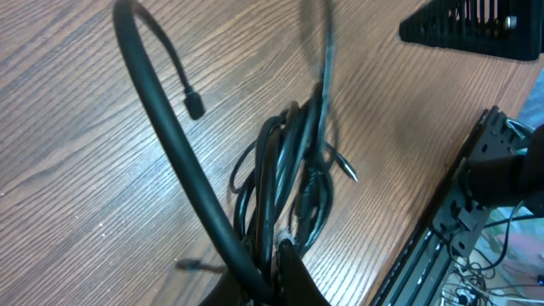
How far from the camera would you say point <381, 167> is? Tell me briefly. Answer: Around 37.4 cm.
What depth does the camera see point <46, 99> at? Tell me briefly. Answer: Depth: 27.8 cm.
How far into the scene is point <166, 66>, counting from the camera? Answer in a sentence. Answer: The depth is 32.0 cm.
